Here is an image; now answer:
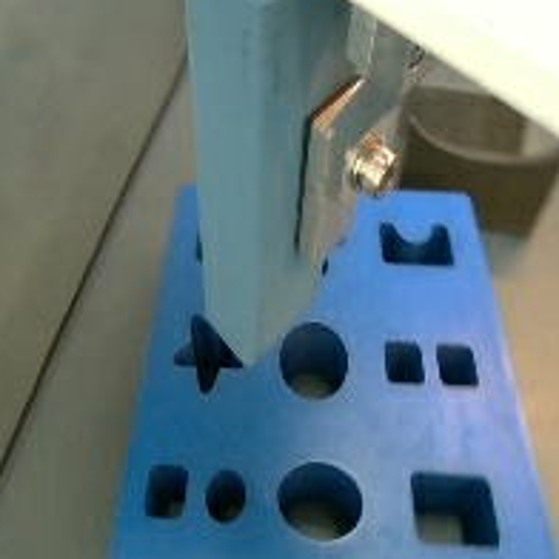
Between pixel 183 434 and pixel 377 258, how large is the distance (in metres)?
0.16

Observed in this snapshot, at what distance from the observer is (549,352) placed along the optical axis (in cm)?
34.5

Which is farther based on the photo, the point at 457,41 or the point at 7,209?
the point at 7,209

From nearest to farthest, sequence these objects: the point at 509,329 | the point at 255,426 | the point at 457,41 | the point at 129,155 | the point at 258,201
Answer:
the point at 457,41, the point at 258,201, the point at 255,426, the point at 509,329, the point at 129,155

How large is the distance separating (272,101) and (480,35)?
0.05 metres

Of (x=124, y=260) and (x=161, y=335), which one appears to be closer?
(x=161, y=335)

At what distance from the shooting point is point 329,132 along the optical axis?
11.4cm

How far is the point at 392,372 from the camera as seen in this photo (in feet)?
1.00

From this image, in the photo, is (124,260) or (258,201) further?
(124,260)

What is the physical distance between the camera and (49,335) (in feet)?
1.10

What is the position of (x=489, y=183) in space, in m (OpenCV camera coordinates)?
(0.171, -0.058, 0.372)

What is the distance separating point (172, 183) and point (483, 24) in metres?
0.39

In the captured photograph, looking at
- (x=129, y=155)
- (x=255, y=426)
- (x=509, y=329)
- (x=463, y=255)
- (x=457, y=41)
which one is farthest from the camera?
(x=129, y=155)

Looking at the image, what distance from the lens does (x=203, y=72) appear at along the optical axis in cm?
11.2

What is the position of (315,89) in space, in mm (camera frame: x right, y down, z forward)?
(9, -36, 114)

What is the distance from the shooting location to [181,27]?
1.750ft

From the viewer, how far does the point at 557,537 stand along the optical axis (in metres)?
0.28

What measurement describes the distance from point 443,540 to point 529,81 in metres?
0.26

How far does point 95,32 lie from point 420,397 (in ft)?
1.28

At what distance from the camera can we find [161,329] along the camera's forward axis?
0.955 ft

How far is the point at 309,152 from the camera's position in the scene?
12.1cm

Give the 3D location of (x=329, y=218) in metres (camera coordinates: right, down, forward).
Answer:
(0.015, -0.014, 0.134)
